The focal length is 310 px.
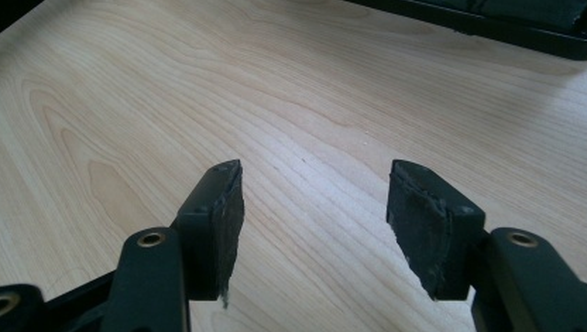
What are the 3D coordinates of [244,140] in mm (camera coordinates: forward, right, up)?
(206, -33, 17)

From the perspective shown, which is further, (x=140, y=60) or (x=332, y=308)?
(x=140, y=60)

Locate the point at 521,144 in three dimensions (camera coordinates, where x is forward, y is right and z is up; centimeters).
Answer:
(15.8, 11.8, 1.1)

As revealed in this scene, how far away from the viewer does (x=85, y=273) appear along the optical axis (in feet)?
0.616

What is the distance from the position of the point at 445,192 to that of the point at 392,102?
125mm

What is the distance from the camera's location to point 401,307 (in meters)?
0.137

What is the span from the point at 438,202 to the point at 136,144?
22.2cm

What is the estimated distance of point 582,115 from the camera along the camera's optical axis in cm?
15.8

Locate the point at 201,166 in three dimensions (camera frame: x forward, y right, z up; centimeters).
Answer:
(20.5, -6.2, 0.0)

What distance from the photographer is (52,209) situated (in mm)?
221

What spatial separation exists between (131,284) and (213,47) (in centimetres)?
24.6

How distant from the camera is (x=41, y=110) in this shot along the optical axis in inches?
11.24

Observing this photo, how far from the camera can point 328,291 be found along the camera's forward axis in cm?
14.8

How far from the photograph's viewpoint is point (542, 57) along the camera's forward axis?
0.180m

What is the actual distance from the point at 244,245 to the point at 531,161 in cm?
15.4

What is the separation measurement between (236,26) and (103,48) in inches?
5.88

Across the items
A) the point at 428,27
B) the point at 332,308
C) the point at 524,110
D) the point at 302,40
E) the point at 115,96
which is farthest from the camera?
the point at 115,96

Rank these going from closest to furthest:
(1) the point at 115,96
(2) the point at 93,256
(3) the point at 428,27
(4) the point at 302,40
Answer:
(2) the point at 93,256 → (3) the point at 428,27 → (4) the point at 302,40 → (1) the point at 115,96

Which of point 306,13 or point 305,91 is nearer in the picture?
point 305,91

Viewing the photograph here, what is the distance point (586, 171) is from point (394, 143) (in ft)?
0.288

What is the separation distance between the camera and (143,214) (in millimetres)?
198

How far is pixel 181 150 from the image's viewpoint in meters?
0.216

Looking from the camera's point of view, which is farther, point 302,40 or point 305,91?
point 302,40
